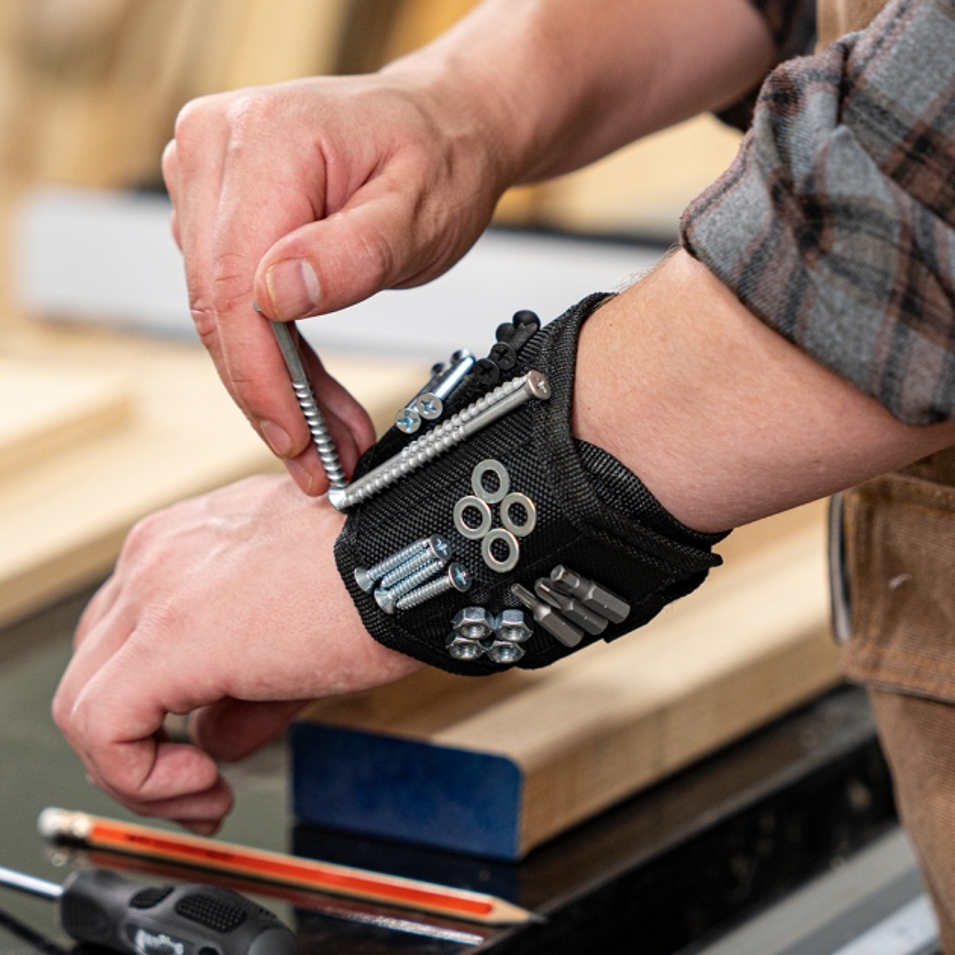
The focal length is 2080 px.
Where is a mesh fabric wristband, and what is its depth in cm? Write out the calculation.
Pixel: (560, 535)
Endpoints: (338, 563), (723, 535)
Apparent span = √((723 − 338)² + (563 − 535)²) = 386 px
True span ≈ 11.7 cm
Distance from the camera = focal length × true span / apparent span = 2080 × 11.7 / 386 = 63.0 cm
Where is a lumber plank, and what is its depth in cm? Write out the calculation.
Pixel: (626, 693)
Endpoints: (313, 802), (826, 620)
Apparent span = √((826 − 313)² + (802 − 620)²) = 544 px
True span ≈ 21.4 cm
Distance from the camera = focal length × true span / apparent span = 2080 × 21.4 / 544 = 81.8 cm
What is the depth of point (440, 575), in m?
0.644
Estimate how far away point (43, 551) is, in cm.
96.6
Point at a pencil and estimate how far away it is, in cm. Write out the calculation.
Pixel: (279, 867)
Endpoints: (38, 822), (534, 917)
Apparent span = √((534 − 38)² + (917 − 822)²) = 505 px
True span ≈ 17.8 cm
Distance from the camera = focal length × true span / apparent span = 2080 × 17.8 / 505 = 73.3 cm
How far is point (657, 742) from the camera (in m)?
0.805
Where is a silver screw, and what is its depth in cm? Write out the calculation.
Pixel: (443, 438)
Endpoints: (332, 505), (543, 376)
Apparent span = √((543 − 332)² + (505 − 376)²) = 247 px
True span ≈ 7.6 cm
Distance from the camera = focal length × true span / apparent span = 2080 × 7.6 / 247 = 64.0 cm
